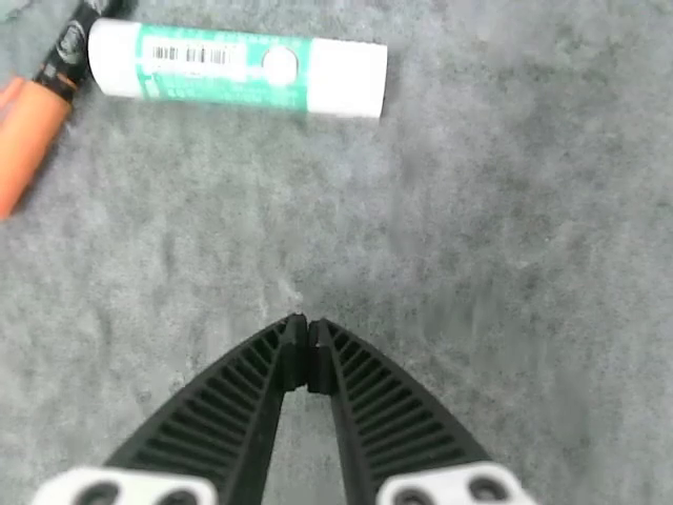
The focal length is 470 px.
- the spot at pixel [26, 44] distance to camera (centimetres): 14
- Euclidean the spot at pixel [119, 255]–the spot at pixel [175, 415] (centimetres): 7
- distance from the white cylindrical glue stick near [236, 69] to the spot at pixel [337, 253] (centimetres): 6
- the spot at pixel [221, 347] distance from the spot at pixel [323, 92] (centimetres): 8
